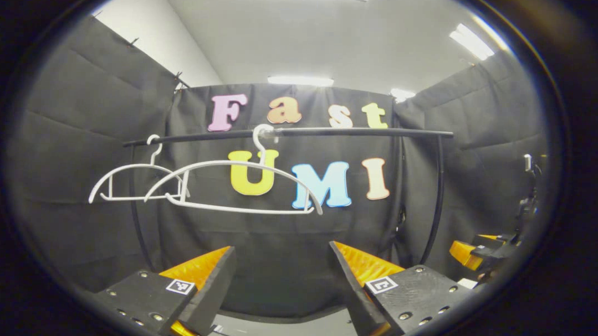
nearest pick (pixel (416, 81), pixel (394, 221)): pixel (394, 221)
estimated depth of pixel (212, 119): 117.5 centimetres
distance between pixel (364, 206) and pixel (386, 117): 68.6 centimetres
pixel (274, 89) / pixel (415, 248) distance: 160.6 centimetres
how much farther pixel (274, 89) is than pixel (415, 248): 45.5 centimetres
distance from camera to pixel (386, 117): 106.3 centimetres
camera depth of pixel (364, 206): 99.1 centimetres
